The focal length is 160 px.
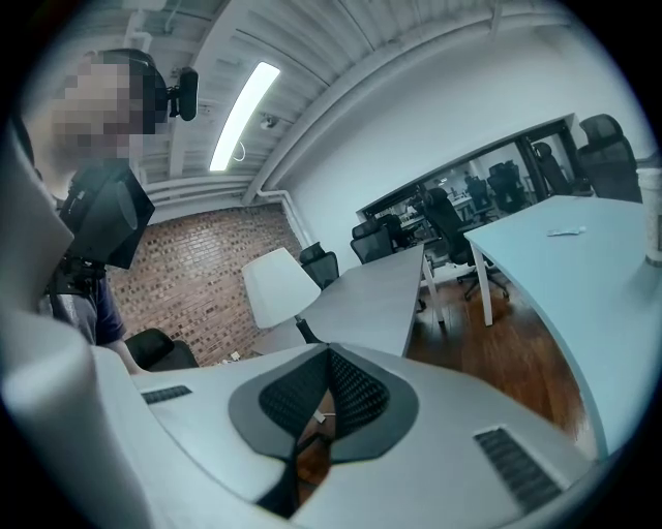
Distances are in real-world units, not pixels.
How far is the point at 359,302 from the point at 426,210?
48.22 inches

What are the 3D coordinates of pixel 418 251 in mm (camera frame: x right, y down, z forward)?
(628, -74, 1032)

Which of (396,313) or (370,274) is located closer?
(396,313)

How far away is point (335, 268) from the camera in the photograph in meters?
1.615

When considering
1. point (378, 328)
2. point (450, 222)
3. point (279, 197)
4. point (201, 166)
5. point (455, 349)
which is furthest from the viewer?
point (279, 197)

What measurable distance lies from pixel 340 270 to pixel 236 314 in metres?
1.735

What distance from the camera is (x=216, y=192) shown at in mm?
1794

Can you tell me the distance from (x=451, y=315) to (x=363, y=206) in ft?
5.607

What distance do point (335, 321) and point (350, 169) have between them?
6.826 feet

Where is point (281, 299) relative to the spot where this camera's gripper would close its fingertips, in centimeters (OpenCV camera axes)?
(-11.8, 4.2, 27.7)

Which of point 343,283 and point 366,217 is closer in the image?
point 343,283

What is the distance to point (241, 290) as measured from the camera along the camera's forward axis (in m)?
1.970

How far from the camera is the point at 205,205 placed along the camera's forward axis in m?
1.805

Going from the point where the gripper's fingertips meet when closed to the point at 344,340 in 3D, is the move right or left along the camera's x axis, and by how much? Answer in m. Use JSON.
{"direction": "right", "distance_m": 0.057}

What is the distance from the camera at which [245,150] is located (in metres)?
1.809

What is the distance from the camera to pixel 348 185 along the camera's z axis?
2113 millimetres

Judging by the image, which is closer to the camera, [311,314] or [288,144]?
[311,314]

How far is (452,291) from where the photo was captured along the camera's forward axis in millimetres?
1462

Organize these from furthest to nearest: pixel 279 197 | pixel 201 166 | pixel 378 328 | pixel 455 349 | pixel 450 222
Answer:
pixel 279 197 > pixel 201 166 > pixel 450 222 > pixel 455 349 > pixel 378 328

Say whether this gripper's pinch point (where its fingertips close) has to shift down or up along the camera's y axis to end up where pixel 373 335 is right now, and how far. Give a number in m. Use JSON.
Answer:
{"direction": "down", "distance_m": 0.183}

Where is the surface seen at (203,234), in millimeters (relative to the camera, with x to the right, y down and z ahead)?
(-1735, -380, 1761)

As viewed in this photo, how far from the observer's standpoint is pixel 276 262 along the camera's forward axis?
415 millimetres

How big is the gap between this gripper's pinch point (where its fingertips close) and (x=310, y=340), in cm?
40.7

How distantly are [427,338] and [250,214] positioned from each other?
9.523 feet

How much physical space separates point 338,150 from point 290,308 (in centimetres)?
237.3

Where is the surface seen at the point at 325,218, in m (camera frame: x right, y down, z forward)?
(-0.089, -0.709, 2.488)

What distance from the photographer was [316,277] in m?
1.727
